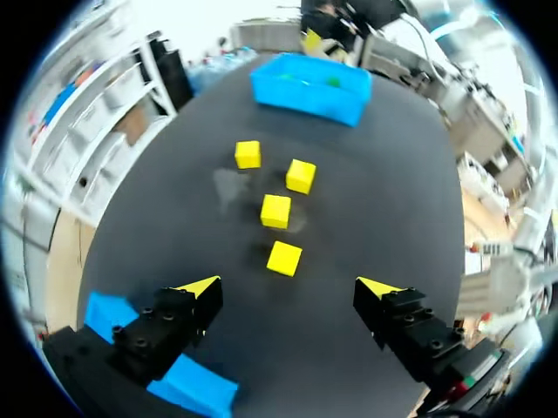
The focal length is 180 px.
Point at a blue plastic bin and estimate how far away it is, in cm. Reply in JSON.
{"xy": [293, 82], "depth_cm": 27.1}
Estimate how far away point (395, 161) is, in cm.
28.7
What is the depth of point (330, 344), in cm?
17.7
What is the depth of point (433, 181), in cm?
27.5
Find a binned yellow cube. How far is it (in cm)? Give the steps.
Location: (301, 171)
Edges: (295, 191), (304, 162)
Apparent size = √((304 − 295)² + (191 − 162)²) = 30 px
Physical size ≈ 4.1 cm
Distance = focal length × physical size ÷ apparent size = 180 × 4.1 ÷ 30 = 24.6 cm
